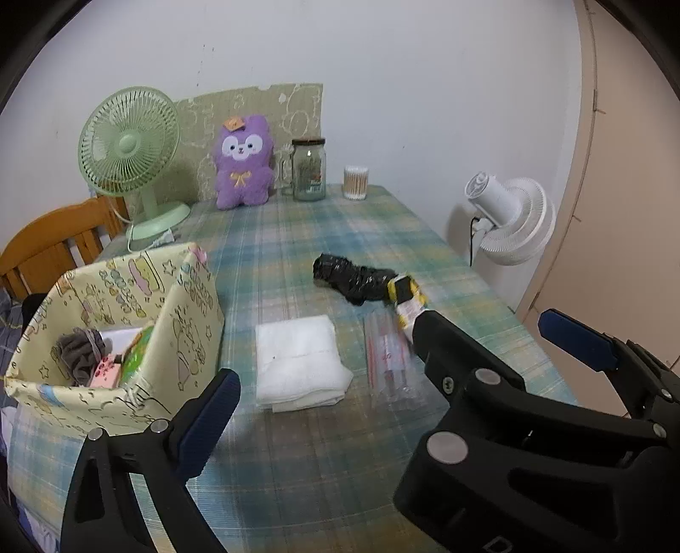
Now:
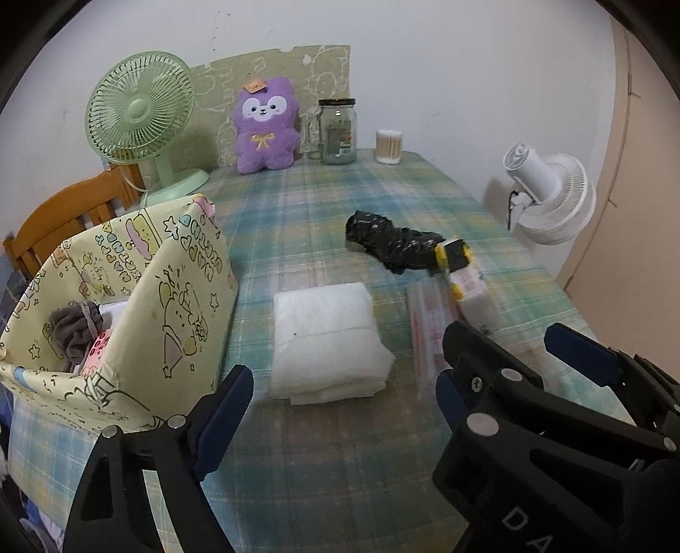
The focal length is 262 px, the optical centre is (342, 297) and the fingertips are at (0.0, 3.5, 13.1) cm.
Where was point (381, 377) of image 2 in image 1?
[342, 389]
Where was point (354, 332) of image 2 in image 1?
[321, 355]
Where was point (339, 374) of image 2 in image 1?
[310, 388]
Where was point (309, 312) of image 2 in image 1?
[284, 340]
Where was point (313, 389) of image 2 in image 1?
[289, 400]
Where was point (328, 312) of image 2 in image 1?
[299, 340]
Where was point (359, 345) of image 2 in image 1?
[324, 365]
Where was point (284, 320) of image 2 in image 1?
[264, 346]
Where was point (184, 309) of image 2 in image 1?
[189, 339]
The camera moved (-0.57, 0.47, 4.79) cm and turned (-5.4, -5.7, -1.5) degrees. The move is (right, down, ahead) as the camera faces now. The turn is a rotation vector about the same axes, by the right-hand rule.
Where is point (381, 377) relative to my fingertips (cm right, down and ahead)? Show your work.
Same point in image 1: (342, 389)
Lens distortion: too large to triangulate
Estimated depth ≈ 14.5 cm
Right of the camera ≈ 2.2 cm
Down from the camera ≈ 4.6 cm
Offset = (right, down, depth) - fingertips = (2.2, 4.6, 14.5) - (0.0, 3.5, 13.1) = (2.2, 1.1, 1.4) cm
Between the fingers? maybe
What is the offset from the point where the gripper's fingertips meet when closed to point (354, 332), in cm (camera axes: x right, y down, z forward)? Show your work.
Same point in image 1: (321, 355)
Lens distortion: small
Corrected for the turn = (321, 355) rotated by (5.4, 5.7, 1.5) degrees = (346, 329)
Shift in x = 346 - 354 = -8 px, too small to triangulate
Estimated depth ≈ 16.0 cm
Right of the camera = (x - centre x) × depth / focal length = (354 - 342) × 16.0 / 262 = 0.7 cm
Down from the camera = (y - centre y) × depth / focal length = (332 - 297) × 16.0 / 262 = 2.1 cm
Offset = (right, down, depth) - fingertips = (0.7, 2.1, 16.0) - (0.0, 3.5, 13.1) = (0.7, -1.4, 2.9) cm
Between the fingers? no
